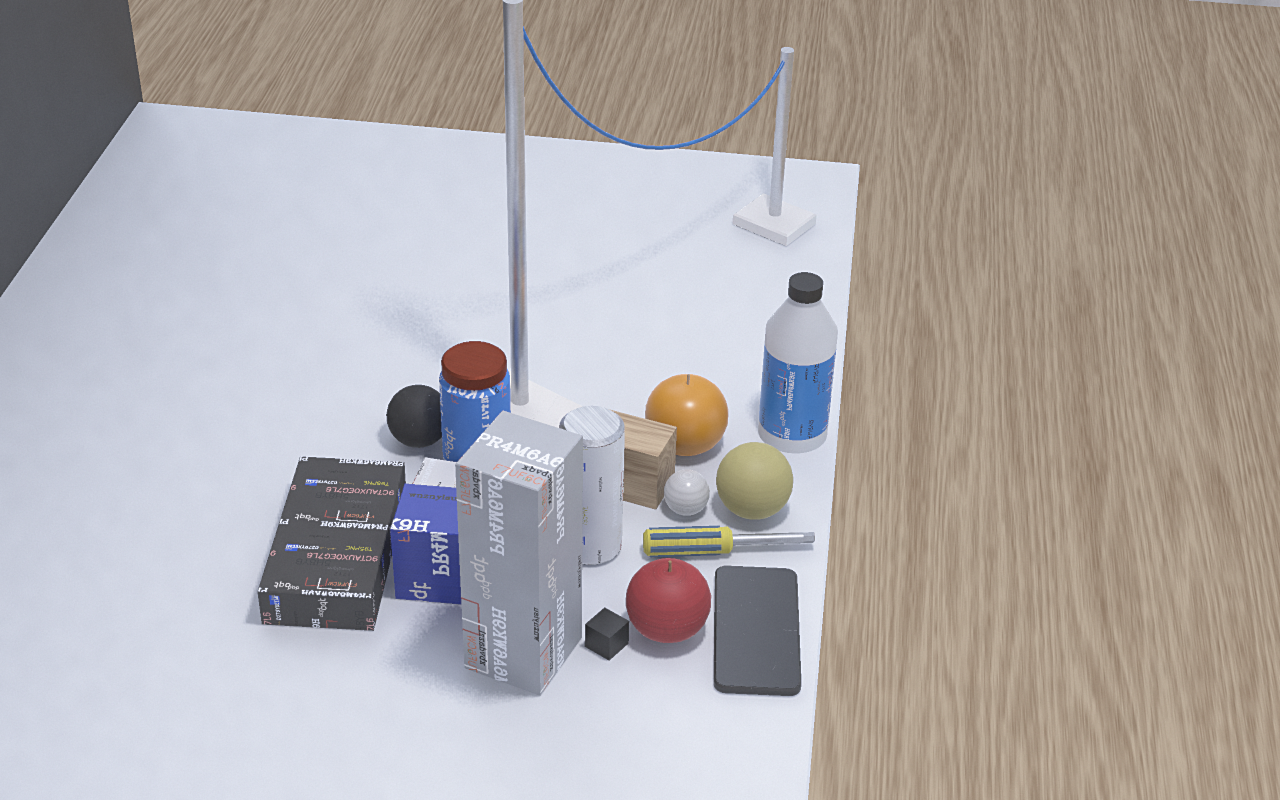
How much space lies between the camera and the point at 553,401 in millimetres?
1767

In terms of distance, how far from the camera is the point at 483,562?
1433 millimetres

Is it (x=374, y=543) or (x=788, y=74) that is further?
(x=788, y=74)

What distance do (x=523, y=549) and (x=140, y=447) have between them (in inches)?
19.17

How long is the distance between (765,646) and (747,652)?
0.016 m

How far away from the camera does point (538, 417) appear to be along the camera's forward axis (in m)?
1.747

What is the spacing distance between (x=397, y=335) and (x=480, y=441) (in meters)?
0.486

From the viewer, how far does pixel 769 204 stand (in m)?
2.029

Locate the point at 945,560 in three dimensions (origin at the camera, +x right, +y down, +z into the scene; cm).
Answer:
(46.6, 24.5, 293.1)

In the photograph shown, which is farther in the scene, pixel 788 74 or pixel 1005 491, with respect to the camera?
pixel 1005 491

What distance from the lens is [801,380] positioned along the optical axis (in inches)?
66.45

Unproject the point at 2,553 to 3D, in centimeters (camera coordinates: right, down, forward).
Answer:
(-53.3, 12.8, 160.7)

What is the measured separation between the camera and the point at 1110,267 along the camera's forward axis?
11.790ft

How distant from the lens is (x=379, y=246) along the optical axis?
1.995 metres

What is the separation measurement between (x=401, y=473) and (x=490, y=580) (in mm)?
235

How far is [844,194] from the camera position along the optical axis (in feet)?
6.888

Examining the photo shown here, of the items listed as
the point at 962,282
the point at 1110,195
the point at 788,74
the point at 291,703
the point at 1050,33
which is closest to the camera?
the point at 291,703
